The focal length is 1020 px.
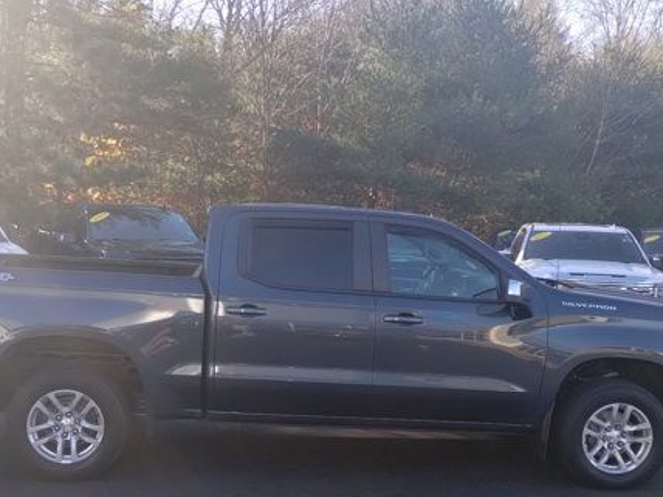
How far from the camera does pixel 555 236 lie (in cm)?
1449

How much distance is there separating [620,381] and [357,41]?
22.4 meters

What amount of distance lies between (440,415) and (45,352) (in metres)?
2.74

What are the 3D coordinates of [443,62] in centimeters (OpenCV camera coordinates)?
(279, -461, 2581)

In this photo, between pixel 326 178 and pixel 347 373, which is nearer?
pixel 347 373

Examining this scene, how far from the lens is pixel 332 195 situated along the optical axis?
26.5 metres

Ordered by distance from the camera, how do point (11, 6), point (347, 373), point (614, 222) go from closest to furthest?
point (347, 373)
point (11, 6)
point (614, 222)

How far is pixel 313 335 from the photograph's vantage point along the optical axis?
6.83m

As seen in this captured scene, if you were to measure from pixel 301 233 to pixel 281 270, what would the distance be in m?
0.32

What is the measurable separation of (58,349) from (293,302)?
1641mm

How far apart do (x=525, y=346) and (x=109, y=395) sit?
9.35 ft

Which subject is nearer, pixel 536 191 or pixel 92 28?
pixel 92 28

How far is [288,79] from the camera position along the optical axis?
28.4 meters

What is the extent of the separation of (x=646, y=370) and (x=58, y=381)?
162 inches

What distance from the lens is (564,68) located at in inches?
1222

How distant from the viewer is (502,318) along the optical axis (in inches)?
275

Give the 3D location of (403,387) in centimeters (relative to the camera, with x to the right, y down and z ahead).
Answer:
(49, 94, 688)

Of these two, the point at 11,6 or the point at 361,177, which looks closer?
the point at 11,6

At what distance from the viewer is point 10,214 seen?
64.5 ft

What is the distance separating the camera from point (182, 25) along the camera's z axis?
104ft

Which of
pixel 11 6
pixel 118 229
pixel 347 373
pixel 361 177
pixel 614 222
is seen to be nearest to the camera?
pixel 347 373

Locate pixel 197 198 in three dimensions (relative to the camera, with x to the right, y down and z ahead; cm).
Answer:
(-343, -127, 2618)

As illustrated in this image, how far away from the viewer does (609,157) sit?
32.1m
